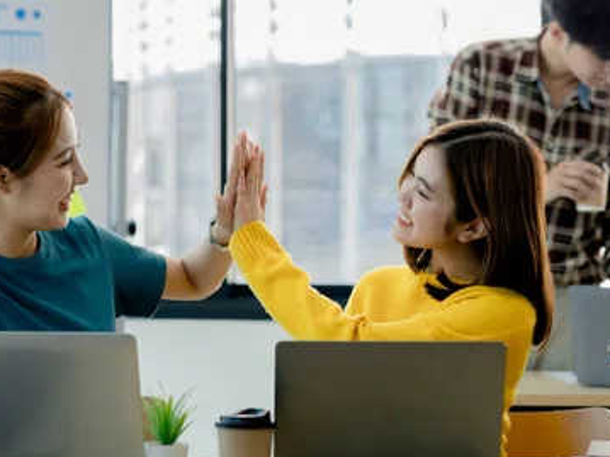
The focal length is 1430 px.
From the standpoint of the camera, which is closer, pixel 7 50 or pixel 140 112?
pixel 7 50

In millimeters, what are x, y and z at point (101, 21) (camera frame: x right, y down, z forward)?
(-565, -575, 3984)

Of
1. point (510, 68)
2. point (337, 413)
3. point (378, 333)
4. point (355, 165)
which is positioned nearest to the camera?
point (337, 413)

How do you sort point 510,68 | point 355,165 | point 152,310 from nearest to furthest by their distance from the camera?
1. point 152,310
2. point 510,68
3. point 355,165

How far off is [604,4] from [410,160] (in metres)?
1.42

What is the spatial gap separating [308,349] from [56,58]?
248cm

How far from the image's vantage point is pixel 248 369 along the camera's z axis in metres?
4.62

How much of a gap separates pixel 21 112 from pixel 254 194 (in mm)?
381

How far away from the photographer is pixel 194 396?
4632 mm

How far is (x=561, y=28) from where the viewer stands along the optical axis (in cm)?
356

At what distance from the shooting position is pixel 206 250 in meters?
2.46

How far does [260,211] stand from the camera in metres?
2.17

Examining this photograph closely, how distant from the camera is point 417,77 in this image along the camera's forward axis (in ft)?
15.3

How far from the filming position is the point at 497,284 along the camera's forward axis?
2.13 metres

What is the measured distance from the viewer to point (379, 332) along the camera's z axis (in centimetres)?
208

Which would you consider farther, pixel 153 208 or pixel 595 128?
pixel 153 208

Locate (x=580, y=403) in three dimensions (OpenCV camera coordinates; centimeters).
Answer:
(55, 35, 285)

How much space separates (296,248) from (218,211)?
7.87 ft

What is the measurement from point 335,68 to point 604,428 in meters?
2.61

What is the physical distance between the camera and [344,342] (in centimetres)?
168

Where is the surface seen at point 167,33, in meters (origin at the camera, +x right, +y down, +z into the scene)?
(-0.45, -0.64, 4.72)

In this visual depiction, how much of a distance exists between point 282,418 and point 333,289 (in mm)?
2931
